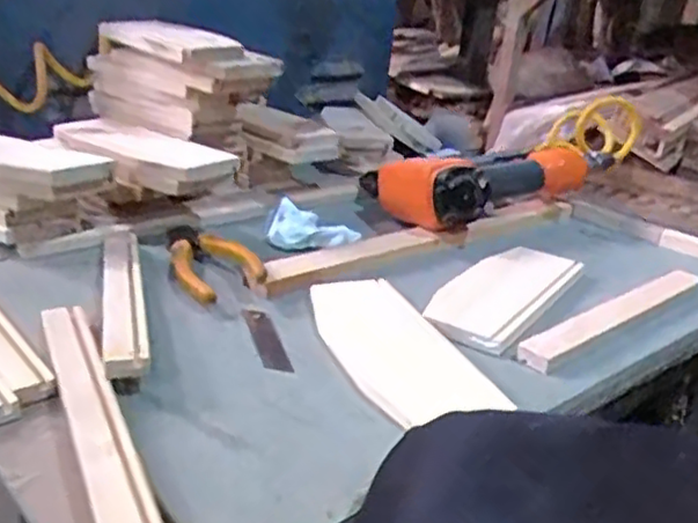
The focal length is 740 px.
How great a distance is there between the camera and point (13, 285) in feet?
1.807

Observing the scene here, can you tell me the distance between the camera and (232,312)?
0.515m

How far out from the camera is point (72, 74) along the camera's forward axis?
2.662 ft

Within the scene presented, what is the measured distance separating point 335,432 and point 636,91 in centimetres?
200.0

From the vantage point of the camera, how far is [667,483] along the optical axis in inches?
10.47

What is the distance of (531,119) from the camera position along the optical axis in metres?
2.175

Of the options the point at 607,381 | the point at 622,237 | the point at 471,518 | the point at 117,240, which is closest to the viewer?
the point at 471,518

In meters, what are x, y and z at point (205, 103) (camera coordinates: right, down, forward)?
(-0.127, -0.139, 0.654)

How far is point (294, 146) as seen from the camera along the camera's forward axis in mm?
693

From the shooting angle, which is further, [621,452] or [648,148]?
[648,148]

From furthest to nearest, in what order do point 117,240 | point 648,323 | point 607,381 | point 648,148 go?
point 648,148
point 117,240
point 648,323
point 607,381

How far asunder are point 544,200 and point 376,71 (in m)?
0.424

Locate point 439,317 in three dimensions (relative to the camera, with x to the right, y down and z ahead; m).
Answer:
(0.062, 0.038, 0.508)

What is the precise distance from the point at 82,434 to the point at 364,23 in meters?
0.900

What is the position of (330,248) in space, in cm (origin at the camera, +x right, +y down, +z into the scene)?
(-1.5, -1.1, 61.1)

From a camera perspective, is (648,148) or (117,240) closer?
(117,240)

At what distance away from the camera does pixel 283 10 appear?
977mm

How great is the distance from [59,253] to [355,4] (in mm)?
684

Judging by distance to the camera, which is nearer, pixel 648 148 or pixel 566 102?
pixel 648 148

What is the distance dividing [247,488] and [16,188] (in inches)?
12.74

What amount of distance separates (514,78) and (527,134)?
248 mm

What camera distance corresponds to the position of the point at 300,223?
0.634 metres

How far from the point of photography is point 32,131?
2.388ft
